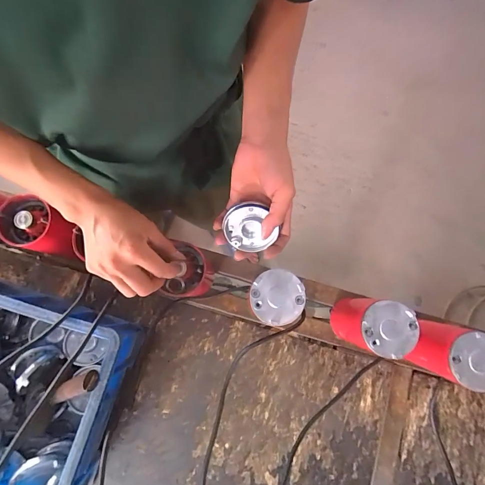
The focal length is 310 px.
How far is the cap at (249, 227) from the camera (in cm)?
41.6
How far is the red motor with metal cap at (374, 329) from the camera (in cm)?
49.7
